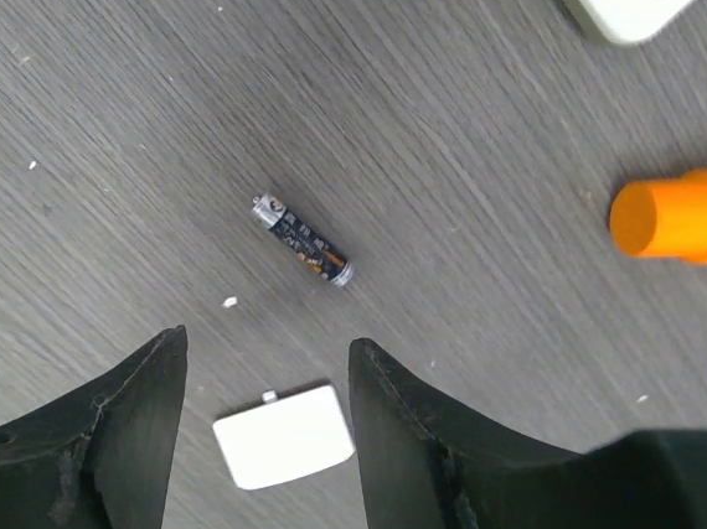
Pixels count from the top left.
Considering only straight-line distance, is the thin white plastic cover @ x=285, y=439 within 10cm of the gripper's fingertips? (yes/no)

yes

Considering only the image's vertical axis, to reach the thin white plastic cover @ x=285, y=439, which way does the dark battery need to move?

down

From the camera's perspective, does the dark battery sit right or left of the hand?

right

